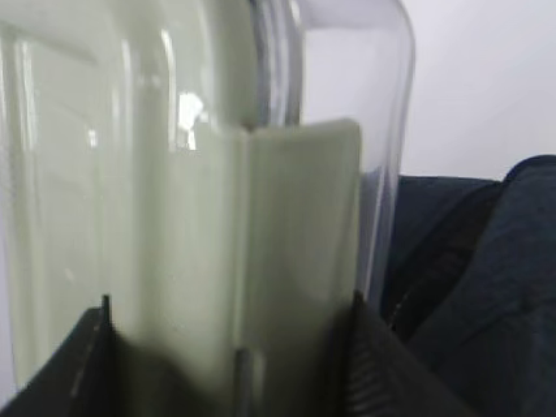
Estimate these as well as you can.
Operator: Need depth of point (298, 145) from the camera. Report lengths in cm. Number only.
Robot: 9.6
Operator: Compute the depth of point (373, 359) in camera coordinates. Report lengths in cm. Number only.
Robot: 9.6
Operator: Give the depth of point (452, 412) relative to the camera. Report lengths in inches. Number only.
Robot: 3.3
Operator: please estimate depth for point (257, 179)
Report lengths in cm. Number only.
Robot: 9.6
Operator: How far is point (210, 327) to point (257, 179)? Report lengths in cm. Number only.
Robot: 2.6
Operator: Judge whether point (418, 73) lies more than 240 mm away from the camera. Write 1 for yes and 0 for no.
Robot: 1
